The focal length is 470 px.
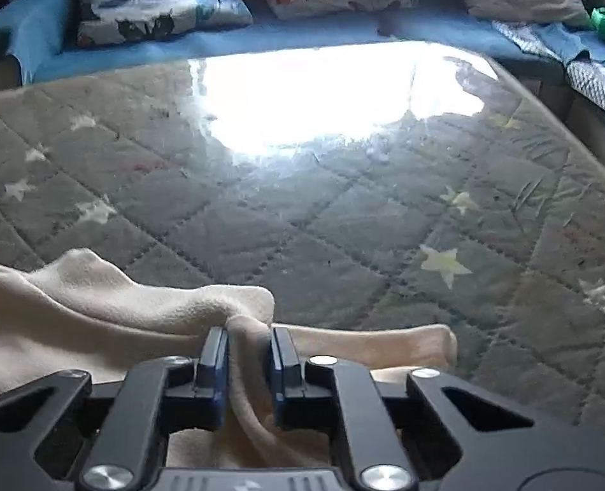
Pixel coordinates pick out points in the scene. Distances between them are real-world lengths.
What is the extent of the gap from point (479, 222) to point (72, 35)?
1619mm

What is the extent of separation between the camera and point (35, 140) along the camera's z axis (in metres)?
0.32

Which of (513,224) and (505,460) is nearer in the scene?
(505,460)

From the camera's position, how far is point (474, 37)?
56.64 inches

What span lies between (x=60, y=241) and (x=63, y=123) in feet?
0.50

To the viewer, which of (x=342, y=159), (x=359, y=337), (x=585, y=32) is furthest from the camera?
(x=585, y=32)

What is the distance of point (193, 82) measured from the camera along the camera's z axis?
380 millimetres

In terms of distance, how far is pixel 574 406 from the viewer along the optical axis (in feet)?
0.56

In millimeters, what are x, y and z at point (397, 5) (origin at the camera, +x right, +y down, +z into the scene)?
(378, -894, 1604)

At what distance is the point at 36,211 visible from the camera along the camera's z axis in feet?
0.85

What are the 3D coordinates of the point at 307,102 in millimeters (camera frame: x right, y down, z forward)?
(5, -109, 351)

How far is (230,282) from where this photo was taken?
22.1 centimetres

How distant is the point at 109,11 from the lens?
1.36 meters

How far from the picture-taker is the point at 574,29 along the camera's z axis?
1.54 meters

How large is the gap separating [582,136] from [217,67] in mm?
1436

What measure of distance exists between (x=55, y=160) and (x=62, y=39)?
1.38 meters

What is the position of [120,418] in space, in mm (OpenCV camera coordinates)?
(-29, 28, 69)

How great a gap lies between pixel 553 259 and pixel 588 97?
4.577 ft

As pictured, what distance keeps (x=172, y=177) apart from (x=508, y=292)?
202 millimetres

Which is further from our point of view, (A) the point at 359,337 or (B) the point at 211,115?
(B) the point at 211,115

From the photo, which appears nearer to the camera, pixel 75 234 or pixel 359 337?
pixel 359 337

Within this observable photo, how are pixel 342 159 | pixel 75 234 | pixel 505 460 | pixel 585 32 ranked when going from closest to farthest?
pixel 505 460, pixel 75 234, pixel 342 159, pixel 585 32

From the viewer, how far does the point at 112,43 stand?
1339 millimetres
